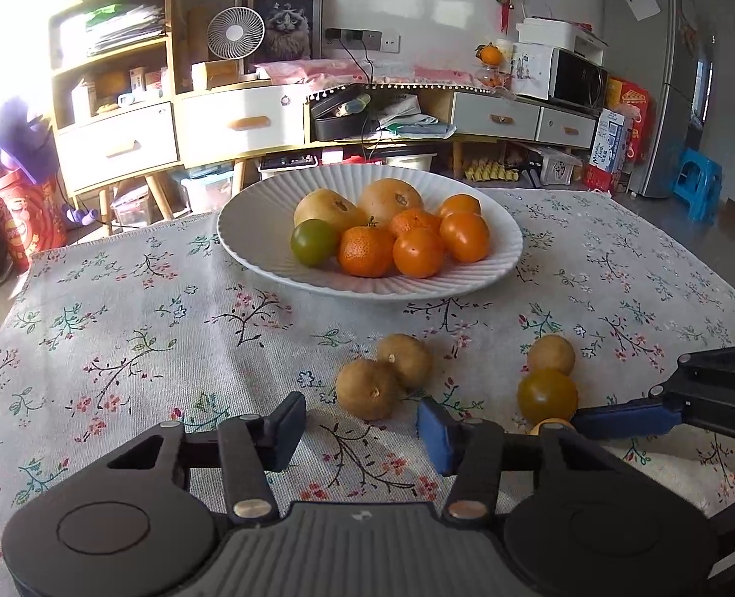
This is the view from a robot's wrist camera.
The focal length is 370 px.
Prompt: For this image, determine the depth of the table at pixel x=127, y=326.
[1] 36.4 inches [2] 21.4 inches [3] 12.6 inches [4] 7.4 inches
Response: [4]

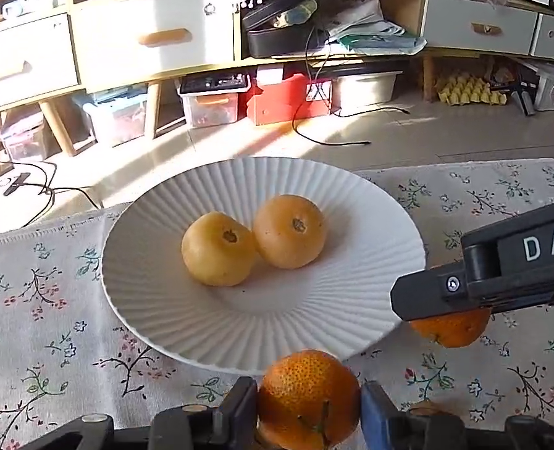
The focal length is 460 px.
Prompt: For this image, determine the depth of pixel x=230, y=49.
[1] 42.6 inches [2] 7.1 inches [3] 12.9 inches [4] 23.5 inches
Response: [1]

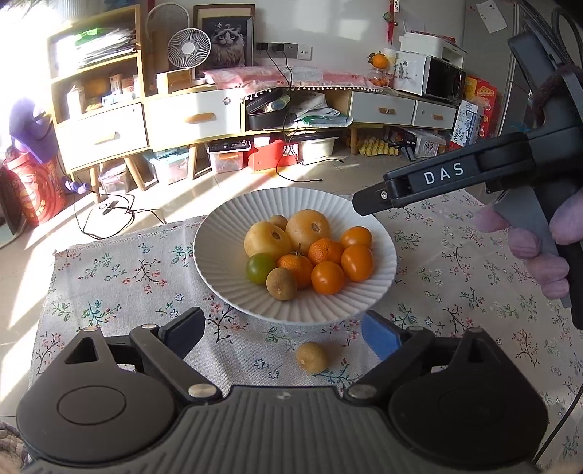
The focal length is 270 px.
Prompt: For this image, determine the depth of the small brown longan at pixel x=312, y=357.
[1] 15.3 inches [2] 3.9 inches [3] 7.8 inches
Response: [3]

